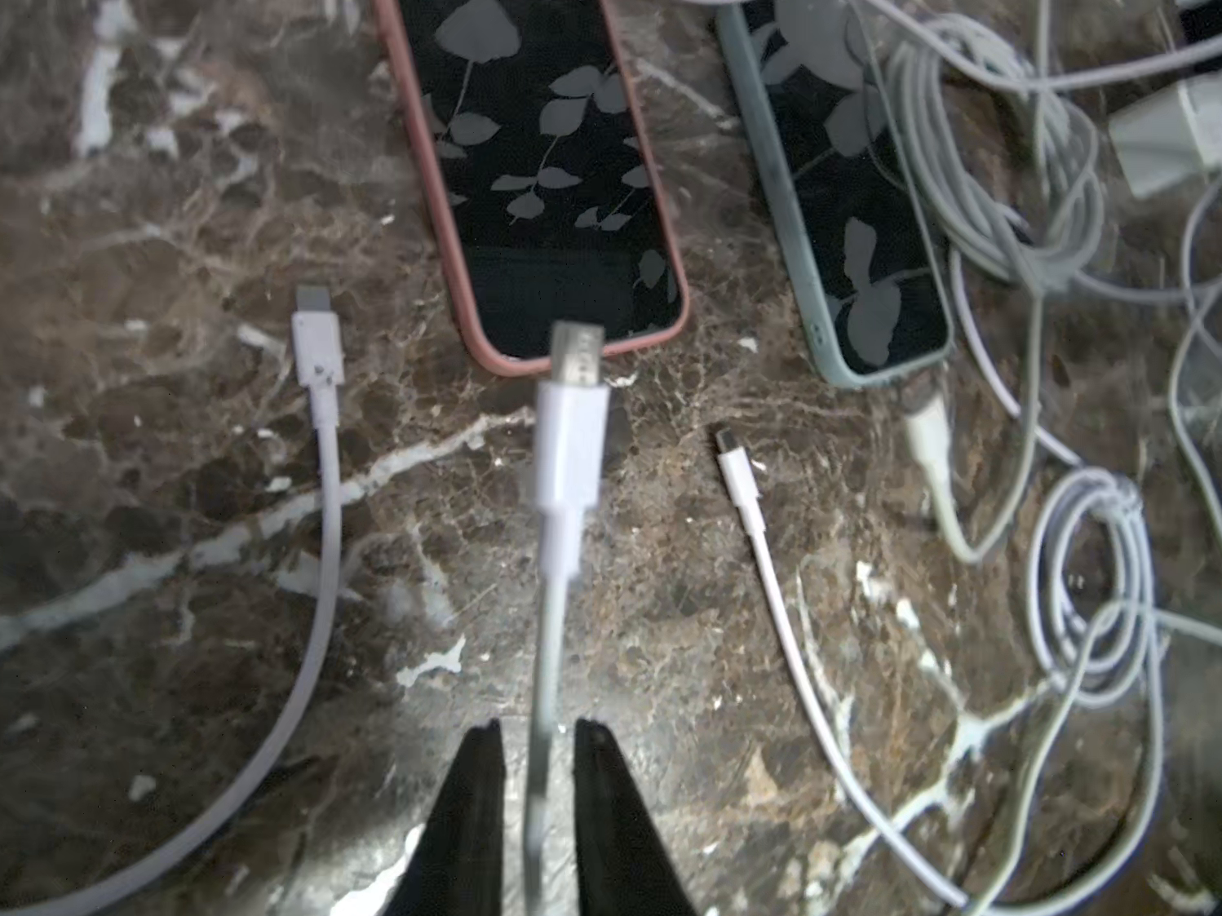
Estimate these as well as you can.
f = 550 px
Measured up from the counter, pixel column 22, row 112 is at 0.0 cm.
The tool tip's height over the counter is 4.7 cm.
